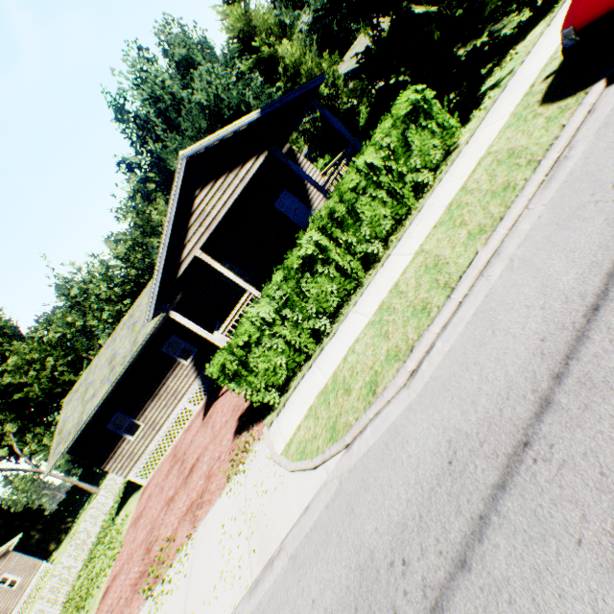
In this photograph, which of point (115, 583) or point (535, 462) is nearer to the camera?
point (535, 462)

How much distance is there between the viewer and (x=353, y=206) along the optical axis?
8.28 metres

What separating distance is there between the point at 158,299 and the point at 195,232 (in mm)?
2888

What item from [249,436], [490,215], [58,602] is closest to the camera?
[490,215]

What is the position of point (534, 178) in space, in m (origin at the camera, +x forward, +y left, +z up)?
(5.06, -3.76, 2.11)

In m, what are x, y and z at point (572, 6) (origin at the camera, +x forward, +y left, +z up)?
(5.51, -4.76, 5.40)

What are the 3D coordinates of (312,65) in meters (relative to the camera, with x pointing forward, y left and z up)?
(18.41, -0.32, 14.47)

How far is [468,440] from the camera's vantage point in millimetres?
3494

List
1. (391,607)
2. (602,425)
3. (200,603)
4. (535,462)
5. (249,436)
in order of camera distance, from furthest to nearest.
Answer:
(249,436)
(200,603)
(391,607)
(535,462)
(602,425)

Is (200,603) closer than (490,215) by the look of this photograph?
No

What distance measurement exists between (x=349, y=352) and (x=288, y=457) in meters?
2.50

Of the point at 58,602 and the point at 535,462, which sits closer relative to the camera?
the point at 535,462

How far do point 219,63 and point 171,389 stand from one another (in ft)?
151

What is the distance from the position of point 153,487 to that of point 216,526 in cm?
1030

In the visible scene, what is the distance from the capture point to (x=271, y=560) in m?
4.96

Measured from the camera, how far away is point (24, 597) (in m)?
27.9

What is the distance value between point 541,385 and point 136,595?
1195 cm

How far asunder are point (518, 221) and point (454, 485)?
4.14m

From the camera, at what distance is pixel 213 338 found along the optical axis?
12.3m

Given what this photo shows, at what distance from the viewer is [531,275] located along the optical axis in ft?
13.6

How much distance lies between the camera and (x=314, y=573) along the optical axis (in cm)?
414

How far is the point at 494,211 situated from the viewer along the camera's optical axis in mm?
5438

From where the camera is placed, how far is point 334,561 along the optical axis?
3.99 metres
